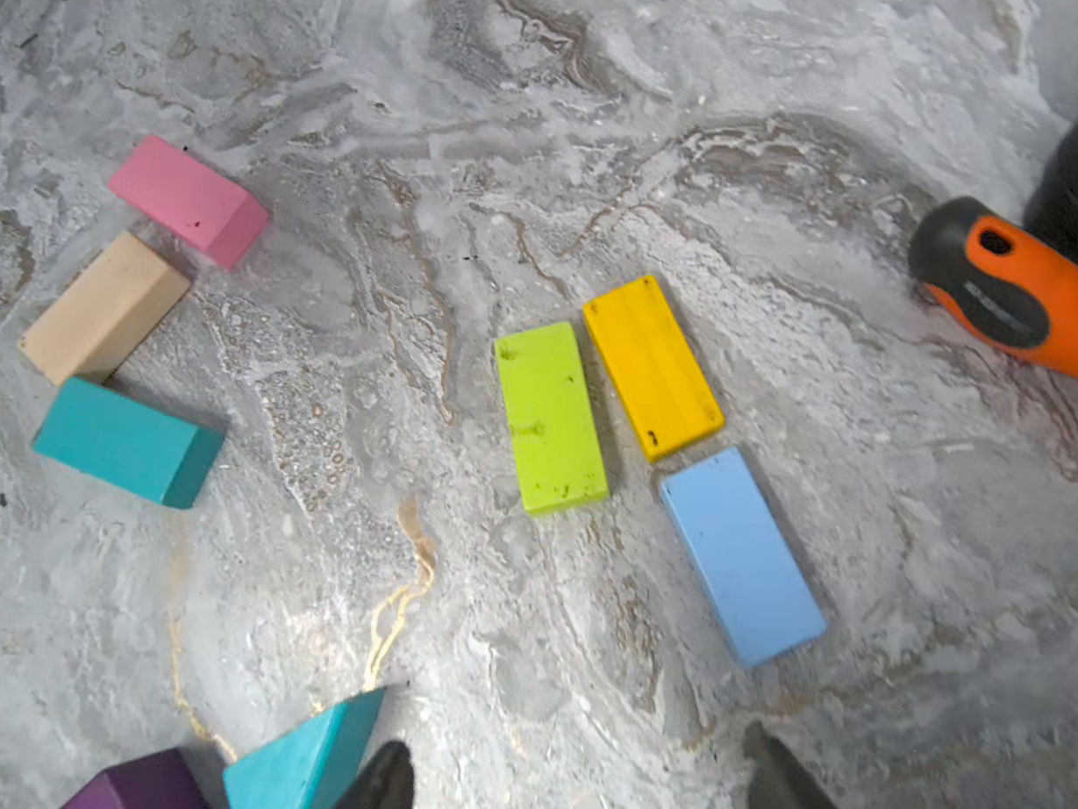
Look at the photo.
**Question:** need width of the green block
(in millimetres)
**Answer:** Maybe 29 millimetres.

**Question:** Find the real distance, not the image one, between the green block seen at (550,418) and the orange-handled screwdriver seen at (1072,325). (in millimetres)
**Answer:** Close to 170 millimetres.

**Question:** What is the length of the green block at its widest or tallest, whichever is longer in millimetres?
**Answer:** Approximately 61 millimetres.

